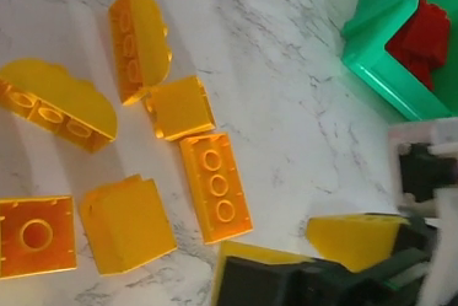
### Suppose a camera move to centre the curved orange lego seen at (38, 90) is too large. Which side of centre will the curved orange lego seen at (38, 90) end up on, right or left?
right

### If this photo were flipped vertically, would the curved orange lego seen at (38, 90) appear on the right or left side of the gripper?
left

